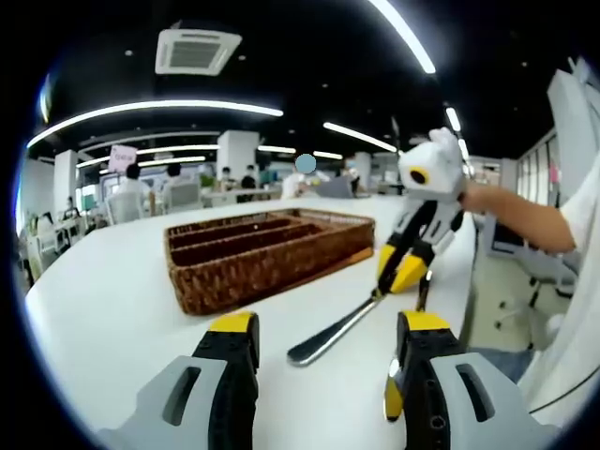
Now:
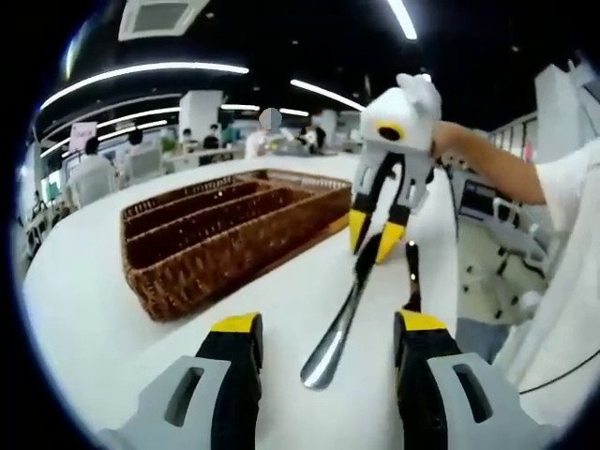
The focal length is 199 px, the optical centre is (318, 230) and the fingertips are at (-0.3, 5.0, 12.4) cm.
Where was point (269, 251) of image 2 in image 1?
[294, 274]
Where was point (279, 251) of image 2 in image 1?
[303, 275]
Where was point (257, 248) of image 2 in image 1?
[284, 270]
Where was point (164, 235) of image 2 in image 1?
[204, 250]
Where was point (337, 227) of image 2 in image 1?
[359, 258]
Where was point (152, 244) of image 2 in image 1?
[193, 255]
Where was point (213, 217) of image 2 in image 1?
[248, 242]
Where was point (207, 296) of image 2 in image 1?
[235, 302]
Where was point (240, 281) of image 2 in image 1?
[264, 294]
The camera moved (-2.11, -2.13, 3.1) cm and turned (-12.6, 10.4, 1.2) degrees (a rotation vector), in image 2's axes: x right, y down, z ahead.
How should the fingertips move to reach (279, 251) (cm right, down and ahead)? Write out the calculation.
Match in image 1: (303, 275)
Lens distortion: small
With the camera's turn undone = (303, 275) rotated by (12.6, -10.4, -1.2) degrees = (267, 232)
Disparity in y = 232 - 251 = -19 px
Pixels from centre = 232 - 230 = 2 px
Depth = (focal length · move down - pixels from centre · move ahead) / disparity = (199 · (-2.13) - 2 · 3.1) / (-19) = (-423.87 - 6.2) / (-19) = -430.07 / (-19) = 22.6 cm
Right of the camera = (x - centre x) · depth / focal length = (279 - 318) · 22.6 / 199 = -4.4 cm
Down from the camera = (y - centre y) · depth / focal length = (251 - 230) · 22.6 / 199 = 2.4 cm
From the fingertips = (right, down, depth) - fingertips = (-4.4, 2.4, 22.6) - (-0.3, 5.0, 12.4) = (-4.1, -2.6, 10.2) cm
Would the fingertips close on that exact spot? no
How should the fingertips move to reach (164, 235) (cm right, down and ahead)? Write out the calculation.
Match in image 1: (204, 250)
Lens distortion: too large to triangulate
Estimated depth ≈ 17.0 cm
Right of the camera ≈ -17.0 cm
Down from the camera ≈ 0.5 cm
From the fingertips = (right, down, depth) - fingertips = (-17.0, 0.5, 17.0) - (-0.3, 5.0, 12.4) = (-16.7, -4.5, 4.6) cm
Would the fingertips close on that exact spot? no
